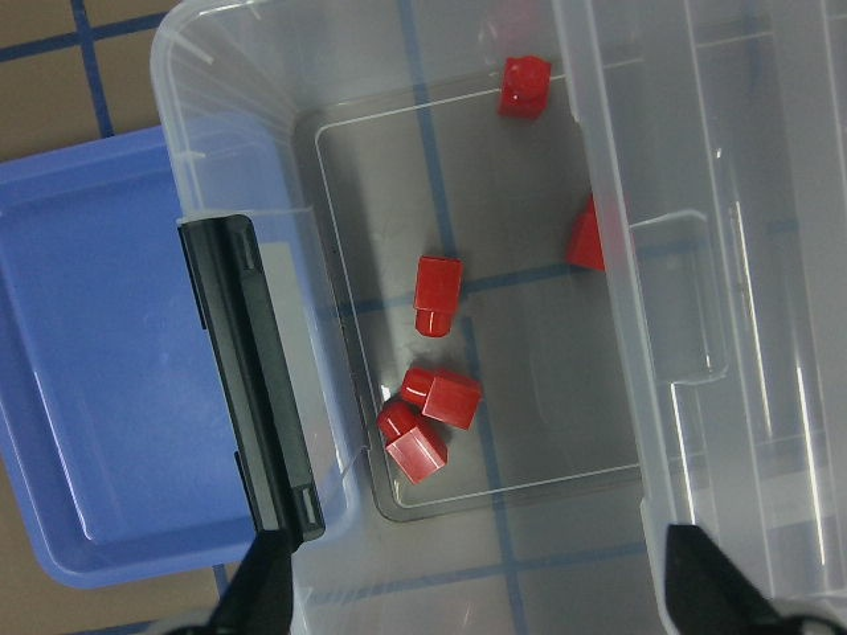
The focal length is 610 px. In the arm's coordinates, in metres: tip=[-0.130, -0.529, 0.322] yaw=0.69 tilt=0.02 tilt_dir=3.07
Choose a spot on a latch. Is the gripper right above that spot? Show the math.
Latch: at (253, 384)
Spot straight below the gripper: (453, 354)
Gap right in the image ~ -0.102 m
Gap up in the image ~ 0.013 m (measured parallel to the ground, though from here the point appears below the landing spot)
Image right, in the arm's axes = (cos(yaw), sin(yaw)) = (cos(0.69), sin(0.69)) = (0.771, 0.637)
Image up, in the arm's axes = (-sin(yaw), cos(yaw)) = (-0.637, 0.771)
Move = gap right * image right + gap up * image up = -0.102 * (0.771, 0.637) + 0.013 * (-0.637, 0.771) = (-0.087, -0.055) m
New position = tip + move = (-0.130, -0.529) + (-0.087, -0.055) = (-0.217, -0.584) m
Length of the move = sqrt((-0.087)**2 + (-0.055)**2) = 0.103 m
Lined up (within 0.02 m)? 0.103 >= 0.02, so no
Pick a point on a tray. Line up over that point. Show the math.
Tray: at (93, 398)
Spot straight below the gripper: (453, 354)
Gap right in the image ~ -0.286 m
Gap up in the image ~ -0.031 m
Image right, in the arm's axes = (cos(yaw), sin(yaw)) = (cos(0.69), sin(0.69)) = (0.771, 0.637)
Image up, in the arm's axes = (-sin(yaw), cos(yaw)) = (-0.637, 0.771)
Move = gap right * image right + gap up * image up = -0.286 * (0.771, 0.637) + (-0.031) * (-0.637, 0.771) = (-0.201, -0.206) m
New position = tip + move = (-0.130, -0.529) + (-0.201, -0.206) = (-0.331, -0.735) m
Length of the move = sqrt((-0.201)**2 + (-0.206)**2) = 0.288 m
Lined up before the move (within 0.02 m)? 0.288 >= 0.02, so no
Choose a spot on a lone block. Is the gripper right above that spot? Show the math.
Lone block: at (437, 295)
Spot straight below the gripper: (453, 354)
Gap right in the image ~ -0.011 m
Gap up in the image ~ 0.048 m
Image right, in the arm's axes = (cos(yaw), sin(yaw)) = (cos(0.69), sin(0.69)) = (0.771, 0.637)
Image up, in the arm's axes = (-sin(yaw), cos(yaw)) = (-0.637, 0.771)
Move = gap right * image right + gap up * image up = -0.011 * (0.771, 0.637) + 0.048 * (-0.637, 0.771) = (-0.039, 0.030) m
New position = tip + move = (-0.130, -0.529) + (-0.039, 0.030) = (-0.169, -0.499) m
Length of the move = sqrt((-0.039)**2 + 0.030**2) = 0.049 m
Lined up (within 0.02 m)? 0.049 >= 0.02, so no
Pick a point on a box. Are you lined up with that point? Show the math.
Box: at (240, 60)
Spot straight below the gripper: (453, 354)
Gap right in the image ~ -0.114 m
Gap up in the image ~ 0.182 m
Image right, in the arm's axes = (cos(yaw), sin(yaw)) = (cos(0.69), sin(0.69)) = (0.771, 0.637)
Image up, in the arm's axes = (-sin(yaw), cos(yaw)) = (-0.637, 0.771)
Move = gap right * image right + gap up * image up = -0.114 * (0.771, 0.637) + 0.182 * (-0.637, 0.771) = (-0.204, 0.068) m
New position = tip + move = (-0.130, -0.529) + (-0.204, 0.068) = (-0.334, -0.461) m
Length of the move = sqrt((-0.204)**2 + 0.068**2) = 0.215 m
Lined up (within 0.02 m)? 0.215 >= 0.02, so no
